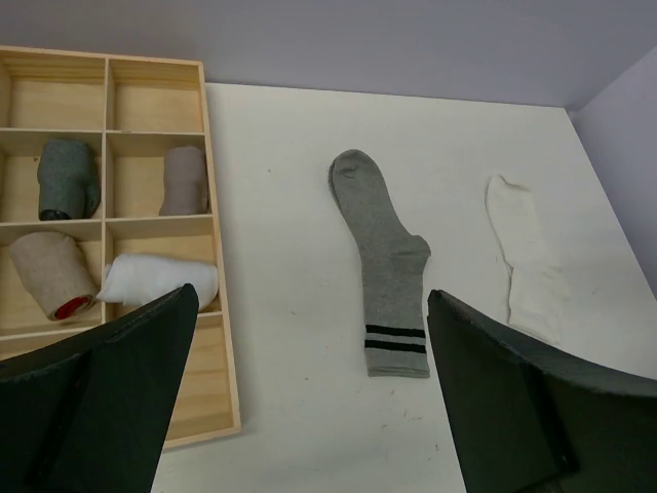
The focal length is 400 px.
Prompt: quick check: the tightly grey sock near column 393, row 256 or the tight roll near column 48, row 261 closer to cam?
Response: The tight roll

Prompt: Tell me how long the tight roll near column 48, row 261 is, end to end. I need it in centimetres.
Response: 8.6 centimeters

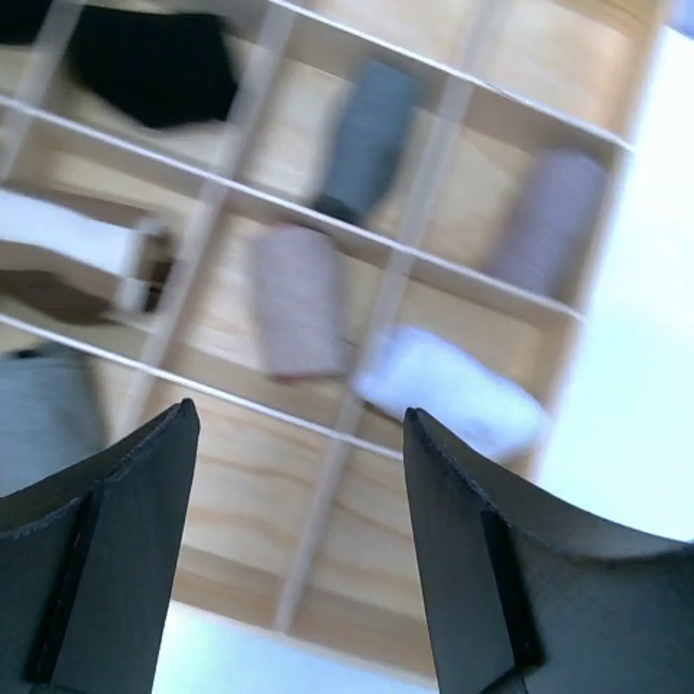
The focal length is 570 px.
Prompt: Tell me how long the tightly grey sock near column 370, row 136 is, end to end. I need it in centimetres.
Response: 9.5 centimeters

